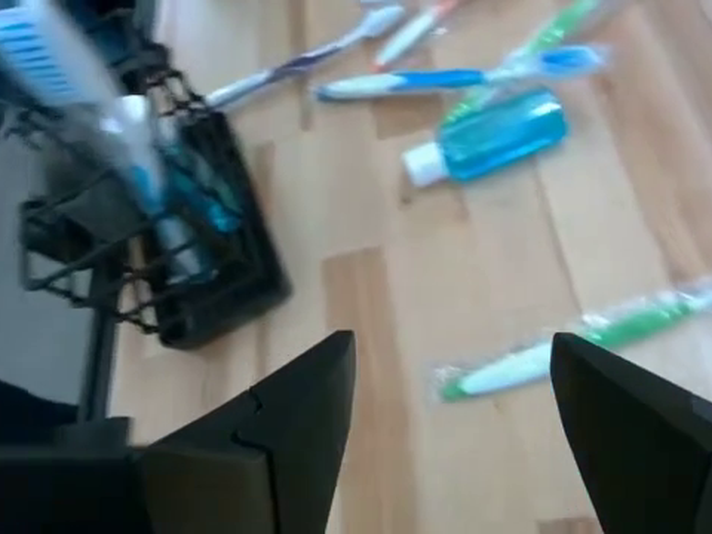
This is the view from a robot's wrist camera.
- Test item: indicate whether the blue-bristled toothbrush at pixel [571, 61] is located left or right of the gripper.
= right
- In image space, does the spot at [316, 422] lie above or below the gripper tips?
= below
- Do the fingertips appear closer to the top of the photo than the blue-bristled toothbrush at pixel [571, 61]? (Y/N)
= N
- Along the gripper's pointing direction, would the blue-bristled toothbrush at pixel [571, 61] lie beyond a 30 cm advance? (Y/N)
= N
